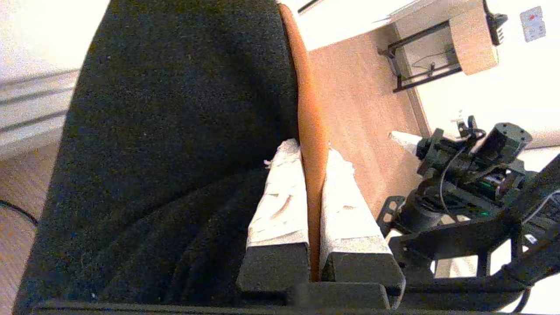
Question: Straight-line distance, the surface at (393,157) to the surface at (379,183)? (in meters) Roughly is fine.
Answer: About 0.27 m.

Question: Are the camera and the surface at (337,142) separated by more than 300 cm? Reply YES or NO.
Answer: NO.

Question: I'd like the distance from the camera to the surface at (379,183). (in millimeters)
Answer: About 1584 mm.

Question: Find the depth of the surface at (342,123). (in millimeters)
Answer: About 1484 mm.

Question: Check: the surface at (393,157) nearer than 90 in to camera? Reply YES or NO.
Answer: YES.

